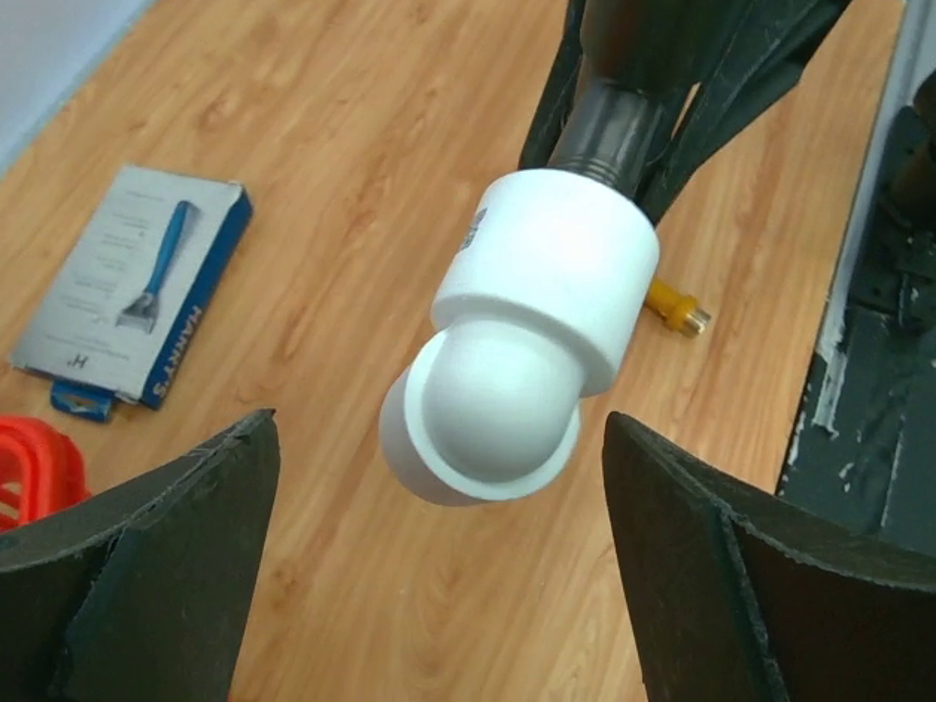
Question: Given a maximum fingertip travel of 0.19 m, is the yellow valve out of reach of the gripper? Yes or no?
Answer: yes

Question: Would the white elbow fitting be to the left of the fingers in this picture? Yes or no?
Answer: no

Question: If the gripper picked up the yellow valve, would it bring it closer to the camera or farther from the camera to place it at the white elbow fitting?
Answer: closer

